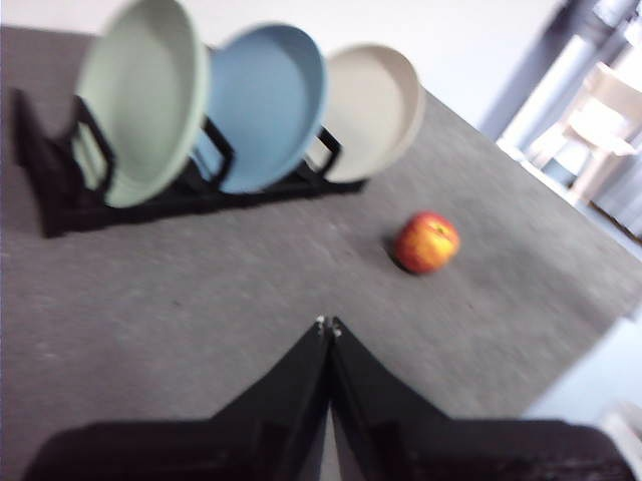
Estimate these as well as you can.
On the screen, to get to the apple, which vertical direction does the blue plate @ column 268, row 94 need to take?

Down

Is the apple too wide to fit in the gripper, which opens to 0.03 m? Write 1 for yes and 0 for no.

1

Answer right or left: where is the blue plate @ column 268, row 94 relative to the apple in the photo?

Left

